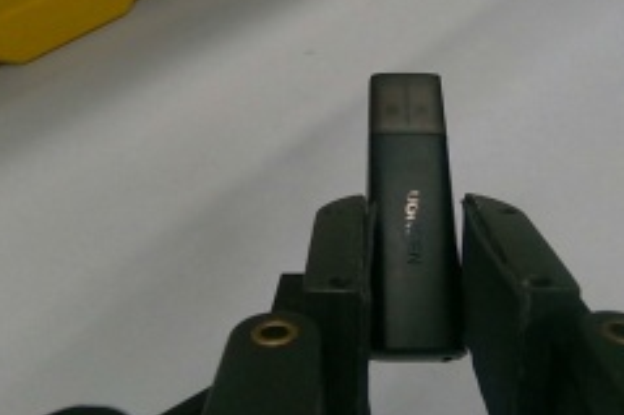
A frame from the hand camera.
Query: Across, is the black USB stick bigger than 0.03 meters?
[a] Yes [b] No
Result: [b] No
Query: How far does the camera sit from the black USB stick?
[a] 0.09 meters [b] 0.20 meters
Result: [a] 0.09 meters
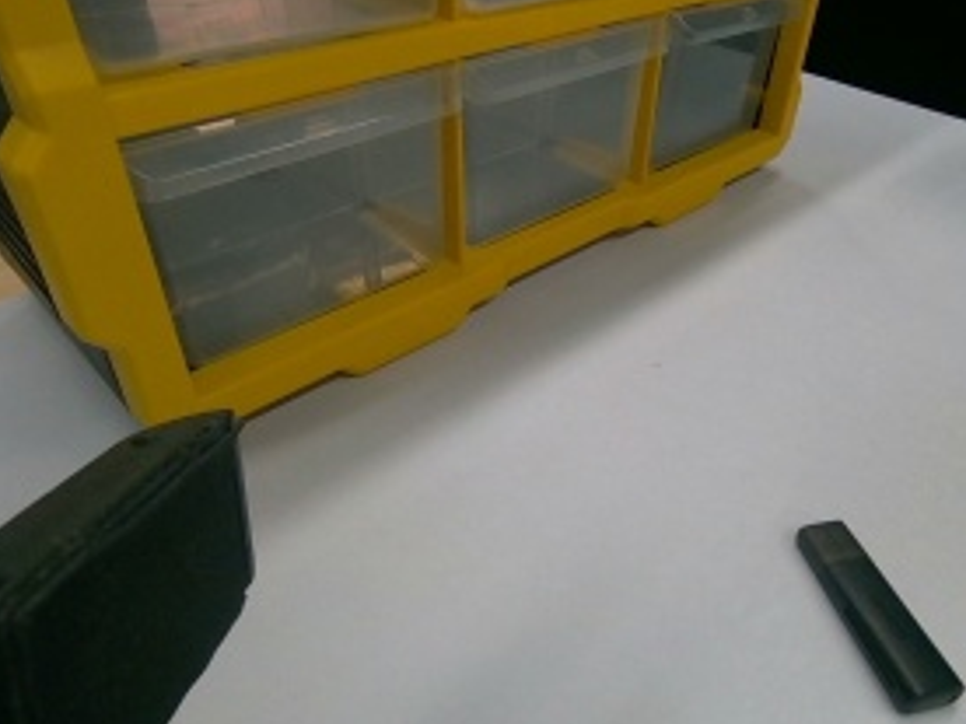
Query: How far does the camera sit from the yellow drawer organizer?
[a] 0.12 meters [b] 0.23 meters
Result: [b] 0.23 meters
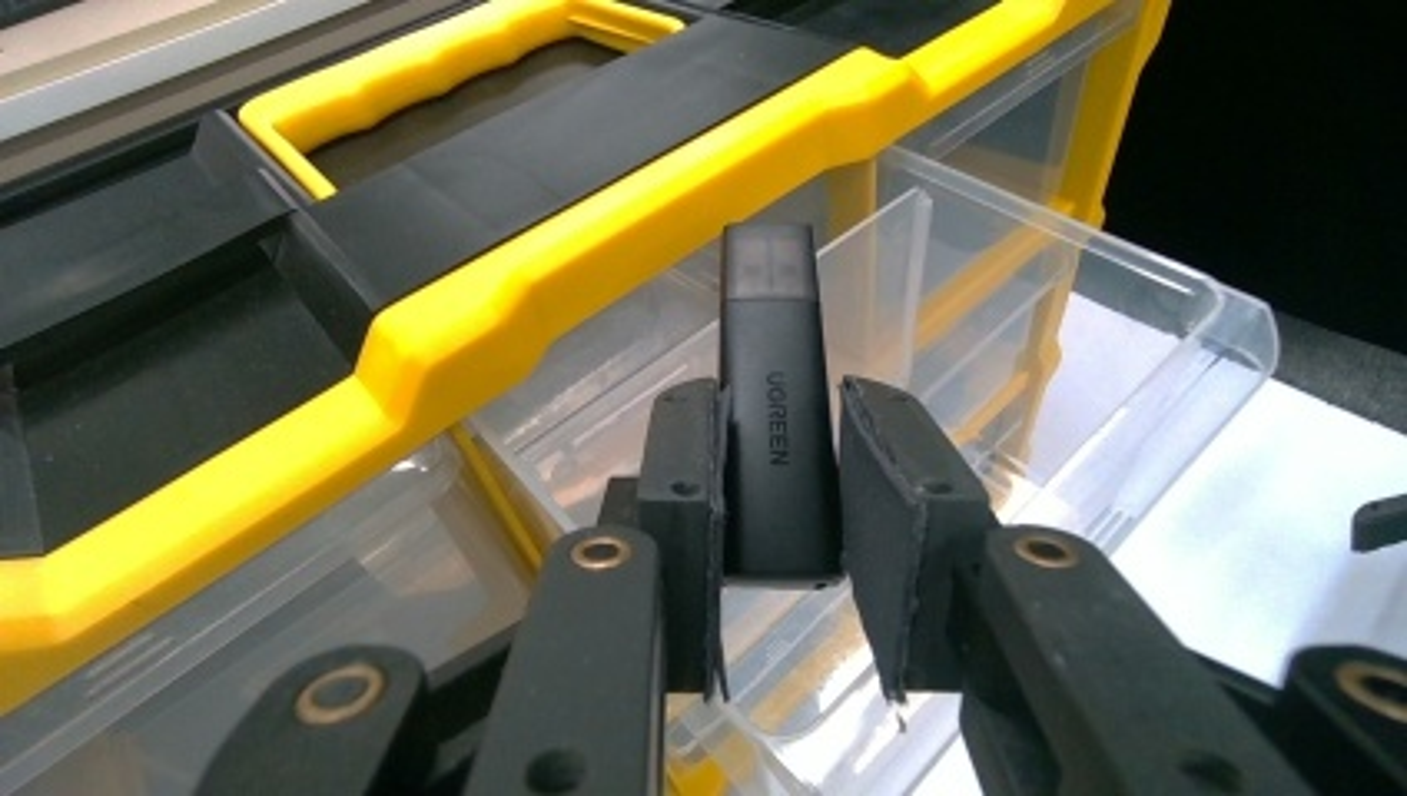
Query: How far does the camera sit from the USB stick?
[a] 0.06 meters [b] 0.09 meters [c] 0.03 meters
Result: [b] 0.09 meters
